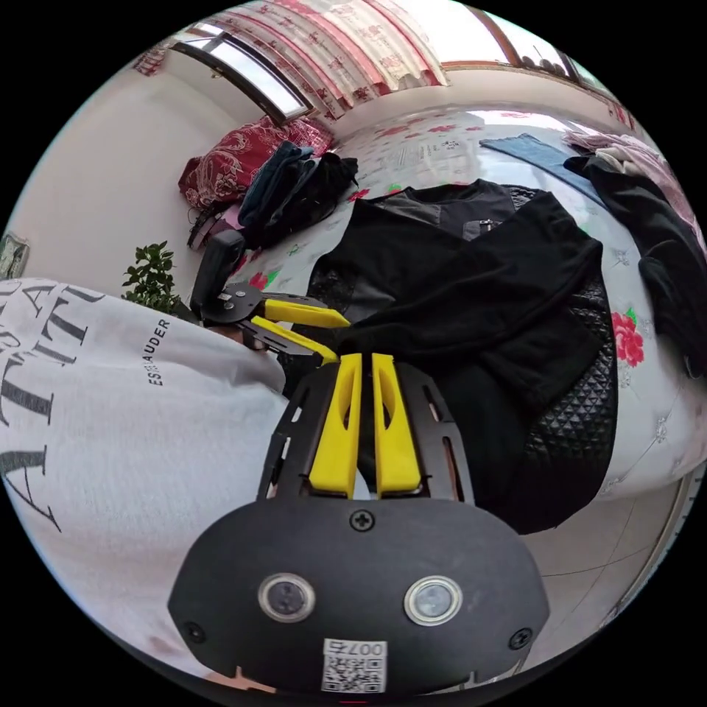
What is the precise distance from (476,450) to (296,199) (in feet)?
2.58

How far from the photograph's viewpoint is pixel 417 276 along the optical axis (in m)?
0.31

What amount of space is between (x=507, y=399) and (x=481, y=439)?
0.05 m

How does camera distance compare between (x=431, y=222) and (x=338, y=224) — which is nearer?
(x=431, y=222)

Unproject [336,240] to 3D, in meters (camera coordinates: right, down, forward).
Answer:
(-0.038, -0.321, 0.500)

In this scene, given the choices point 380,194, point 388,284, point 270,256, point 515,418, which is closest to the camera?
point 515,418

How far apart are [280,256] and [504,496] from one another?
80.7 centimetres

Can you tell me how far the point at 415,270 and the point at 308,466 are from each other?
33.2 cm

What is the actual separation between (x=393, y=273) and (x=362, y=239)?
140 millimetres

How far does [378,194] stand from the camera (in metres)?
0.51

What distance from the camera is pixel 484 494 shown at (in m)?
0.17

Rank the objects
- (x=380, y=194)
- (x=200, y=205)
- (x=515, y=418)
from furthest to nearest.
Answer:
1. (x=200, y=205)
2. (x=380, y=194)
3. (x=515, y=418)

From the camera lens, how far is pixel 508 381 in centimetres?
19.2

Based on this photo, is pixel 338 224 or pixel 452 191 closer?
pixel 452 191

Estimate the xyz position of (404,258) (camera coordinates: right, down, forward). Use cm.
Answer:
(9.5, -18.0, 33.2)

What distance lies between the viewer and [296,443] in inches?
2.77

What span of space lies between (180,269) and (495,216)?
5.355 ft

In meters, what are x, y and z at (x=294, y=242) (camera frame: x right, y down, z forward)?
(-0.190, -0.403, 0.628)

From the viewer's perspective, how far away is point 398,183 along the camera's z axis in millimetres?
483

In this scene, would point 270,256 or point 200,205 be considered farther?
point 200,205

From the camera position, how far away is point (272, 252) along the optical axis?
27.40 inches

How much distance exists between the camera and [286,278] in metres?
0.55

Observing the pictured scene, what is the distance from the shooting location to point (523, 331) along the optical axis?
19.6 cm
